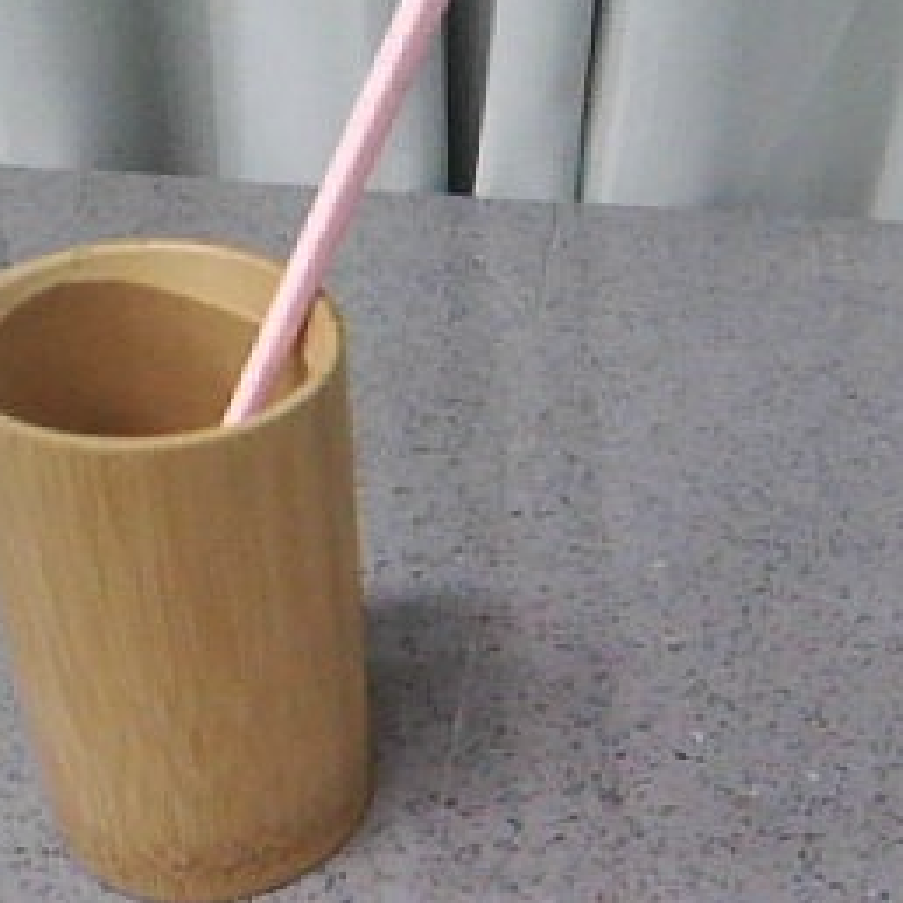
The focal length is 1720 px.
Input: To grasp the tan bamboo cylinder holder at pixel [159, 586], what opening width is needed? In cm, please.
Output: 7 centimeters
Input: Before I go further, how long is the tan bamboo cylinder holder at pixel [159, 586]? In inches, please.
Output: 6 inches
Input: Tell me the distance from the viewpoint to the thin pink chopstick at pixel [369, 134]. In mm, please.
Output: 342 millimeters
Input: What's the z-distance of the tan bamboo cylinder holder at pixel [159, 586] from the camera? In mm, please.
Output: 335 millimeters
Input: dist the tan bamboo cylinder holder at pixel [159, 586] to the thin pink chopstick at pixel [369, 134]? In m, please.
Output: 0.10 meters
